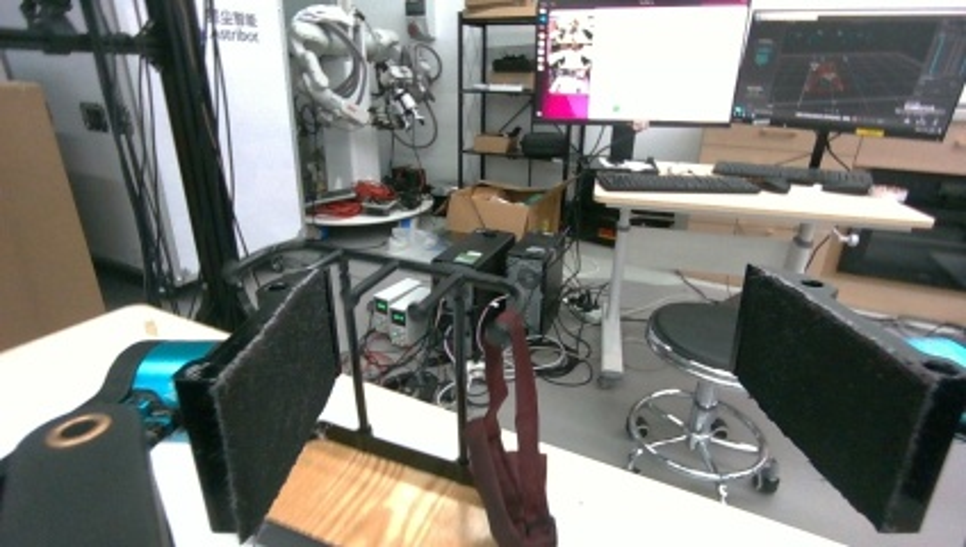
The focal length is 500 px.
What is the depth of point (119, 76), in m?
1.19
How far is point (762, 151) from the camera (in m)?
2.12
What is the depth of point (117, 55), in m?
1.14
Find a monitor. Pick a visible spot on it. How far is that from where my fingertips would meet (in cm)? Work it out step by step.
Where the fingertips would meet: pixel (521, 301), depth ≈ 11.2 cm
Monitor: pixel (639, 60), depth ≈ 148.5 cm
Ahead = object depth − fingertip depth = 148.5 − 11.2 = 137.3 cm
Right of the fingertips ≈ 46.2 cm
Down from the fingertips ≈ -64.6 cm
Straight-line distance = √(ahead² + right² + down²) = √(137.3² + 46.2² + (-64.6)²) = 158.6 cm
